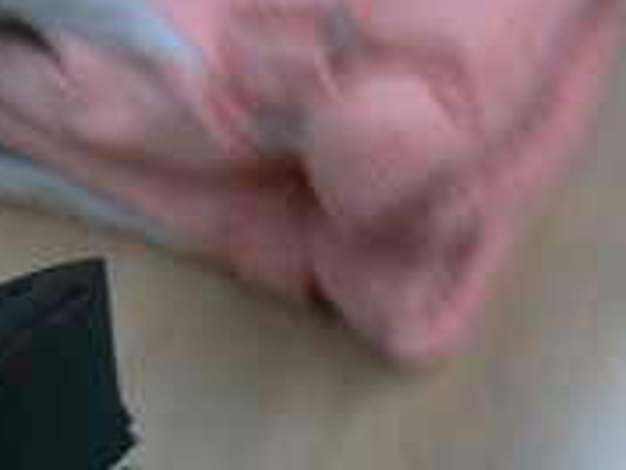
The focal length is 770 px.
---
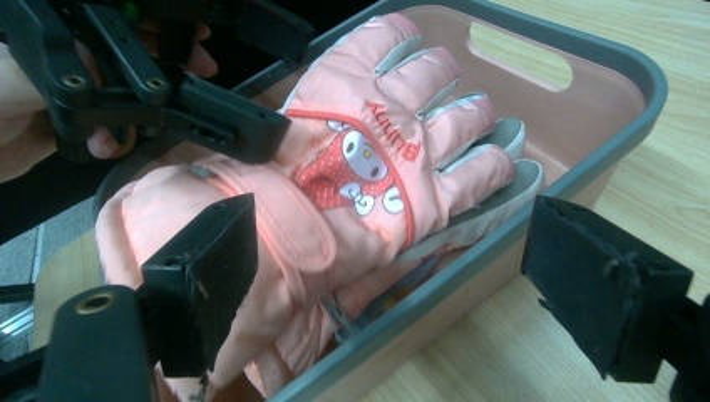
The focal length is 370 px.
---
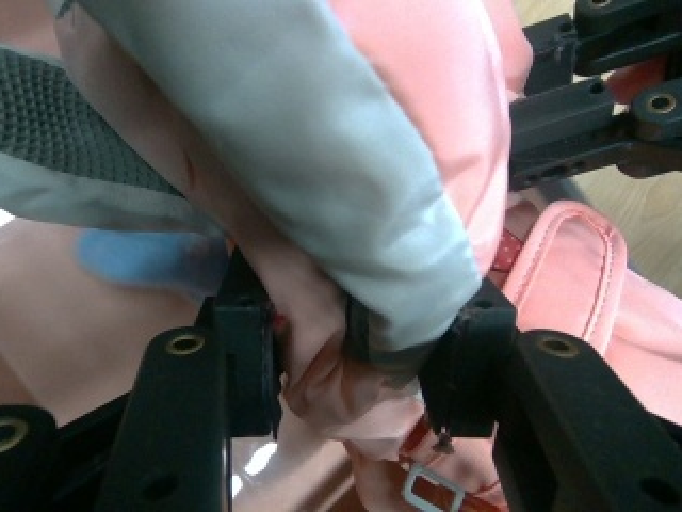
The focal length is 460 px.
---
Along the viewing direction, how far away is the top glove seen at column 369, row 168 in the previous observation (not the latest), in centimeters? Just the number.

15.3

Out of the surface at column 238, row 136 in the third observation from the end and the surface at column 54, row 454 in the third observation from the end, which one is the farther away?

surface at column 238, row 136 in the third observation from the end

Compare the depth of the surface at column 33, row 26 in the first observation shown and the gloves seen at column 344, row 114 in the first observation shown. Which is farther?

surface at column 33, row 26 in the first observation shown

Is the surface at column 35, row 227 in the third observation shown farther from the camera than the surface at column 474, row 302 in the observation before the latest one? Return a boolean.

false

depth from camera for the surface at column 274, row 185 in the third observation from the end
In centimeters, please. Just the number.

19.3

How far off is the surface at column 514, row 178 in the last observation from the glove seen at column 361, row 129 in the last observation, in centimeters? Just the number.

6.4

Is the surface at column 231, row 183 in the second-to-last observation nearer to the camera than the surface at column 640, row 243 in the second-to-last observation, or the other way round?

surface at column 640, row 243 in the second-to-last observation

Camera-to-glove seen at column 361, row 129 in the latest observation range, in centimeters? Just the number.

5.7

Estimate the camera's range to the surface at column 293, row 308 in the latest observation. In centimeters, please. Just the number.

8.1

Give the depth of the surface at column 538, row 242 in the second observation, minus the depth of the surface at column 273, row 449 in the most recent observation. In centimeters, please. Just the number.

-10.5

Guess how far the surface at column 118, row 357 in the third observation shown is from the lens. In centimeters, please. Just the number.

17.4

